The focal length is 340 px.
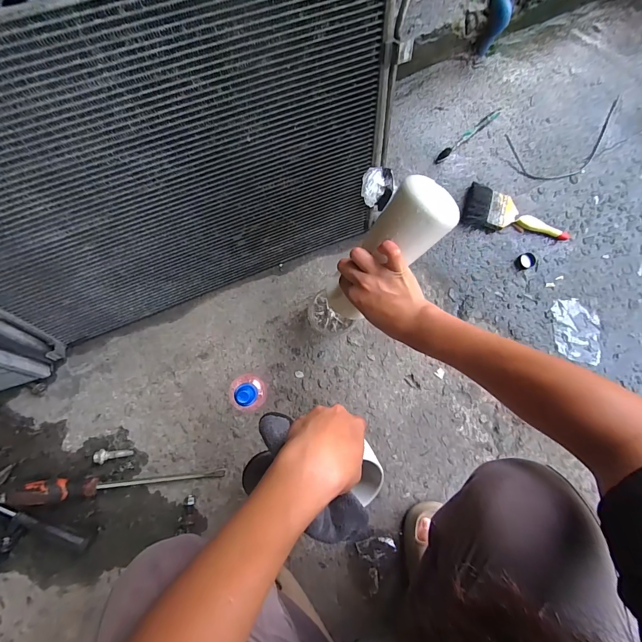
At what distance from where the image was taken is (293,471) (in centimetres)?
24.7

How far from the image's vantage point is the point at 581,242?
26.23 inches

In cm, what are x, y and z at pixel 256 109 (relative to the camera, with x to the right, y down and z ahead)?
(-6.9, -22.6, 36.4)

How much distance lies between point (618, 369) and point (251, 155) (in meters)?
0.744

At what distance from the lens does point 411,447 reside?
586 mm

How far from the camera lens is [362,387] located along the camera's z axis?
23.30 inches

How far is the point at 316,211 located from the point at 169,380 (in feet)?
1.190

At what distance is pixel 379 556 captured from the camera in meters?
0.555

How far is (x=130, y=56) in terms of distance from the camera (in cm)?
28.5

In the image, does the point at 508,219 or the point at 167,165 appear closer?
the point at 167,165

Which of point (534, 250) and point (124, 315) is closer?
point (124, 315)

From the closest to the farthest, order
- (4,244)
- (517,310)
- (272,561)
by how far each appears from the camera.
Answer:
(272,561), (4,244), (517,310)

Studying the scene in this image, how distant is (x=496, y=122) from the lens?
0.671 metres

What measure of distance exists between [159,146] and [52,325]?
0.326 metres

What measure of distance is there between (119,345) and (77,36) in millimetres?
422

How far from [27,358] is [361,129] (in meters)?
0.552

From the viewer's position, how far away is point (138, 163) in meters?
0.359

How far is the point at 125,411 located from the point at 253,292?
0.279m

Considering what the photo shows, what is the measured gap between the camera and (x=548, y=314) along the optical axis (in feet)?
2.110

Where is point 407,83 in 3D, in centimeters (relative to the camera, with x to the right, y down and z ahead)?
(16.9, -46.1, 66.2)

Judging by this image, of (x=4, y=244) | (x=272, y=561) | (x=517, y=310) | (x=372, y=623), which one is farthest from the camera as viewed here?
(x=517, y=310)

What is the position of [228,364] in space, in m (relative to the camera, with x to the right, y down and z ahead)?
(-0.156, 0.073, 0.573)

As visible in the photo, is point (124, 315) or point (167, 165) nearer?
point (167, 165)
